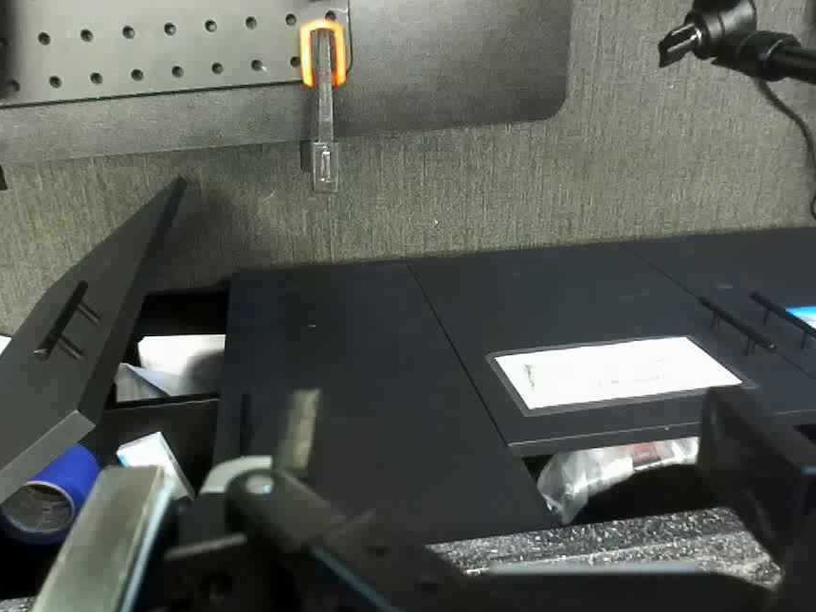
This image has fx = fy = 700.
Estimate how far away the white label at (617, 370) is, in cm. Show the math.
True size ≈ 27.2 cm
Edges: (511, 383), (713, 359)
Size in pixels = √((713 − 511)² + (383 − 359)²) = 203 px
Depth = focal length × true size ÷ size in pixels = 700 × 27.2 ÷ 203 = 93.8 cm
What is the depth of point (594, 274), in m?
1.172
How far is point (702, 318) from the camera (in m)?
1.007
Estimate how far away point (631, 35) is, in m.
1.221
